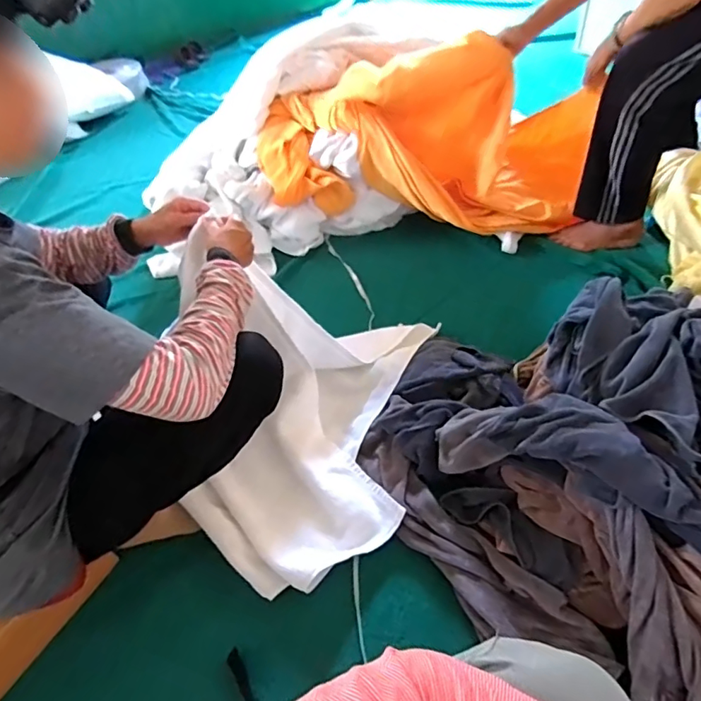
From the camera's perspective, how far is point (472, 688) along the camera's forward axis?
9.61 inches

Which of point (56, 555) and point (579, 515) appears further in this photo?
point (579, 515)

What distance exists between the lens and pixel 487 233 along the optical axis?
1.234 metres

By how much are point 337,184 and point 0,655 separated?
110.4 centimetres

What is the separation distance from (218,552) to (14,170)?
1.994ft

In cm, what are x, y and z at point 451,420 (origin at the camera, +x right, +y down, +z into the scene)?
(16.7, 11.6, 81.8)

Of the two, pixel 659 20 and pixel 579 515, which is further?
pixel 659 20

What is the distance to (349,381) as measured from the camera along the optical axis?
984 millimetres

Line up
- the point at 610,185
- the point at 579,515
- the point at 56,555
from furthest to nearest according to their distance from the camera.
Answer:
the point at 610,185 > the point at 579,515 > the point at 56,555

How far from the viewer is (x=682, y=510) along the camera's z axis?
1.891 feet

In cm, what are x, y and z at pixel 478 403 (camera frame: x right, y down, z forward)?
(22.5, 9.3, 86.7)

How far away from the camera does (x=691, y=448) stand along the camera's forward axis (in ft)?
1.981

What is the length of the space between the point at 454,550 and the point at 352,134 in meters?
0.967

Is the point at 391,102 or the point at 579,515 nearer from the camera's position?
the point at 579,515

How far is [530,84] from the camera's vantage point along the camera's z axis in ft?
7.770

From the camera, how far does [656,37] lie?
2.938 feet

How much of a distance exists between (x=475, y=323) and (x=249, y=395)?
623mm

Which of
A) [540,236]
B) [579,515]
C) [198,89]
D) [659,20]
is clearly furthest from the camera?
[198,89]

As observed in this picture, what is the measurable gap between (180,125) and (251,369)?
1.823m

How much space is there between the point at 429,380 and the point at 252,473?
35.6 centimetres

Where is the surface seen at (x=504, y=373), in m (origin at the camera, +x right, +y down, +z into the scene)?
(0.287, 0.043, 0.913)

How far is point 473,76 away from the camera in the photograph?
1120 millimetres

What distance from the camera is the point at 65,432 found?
63.1cm
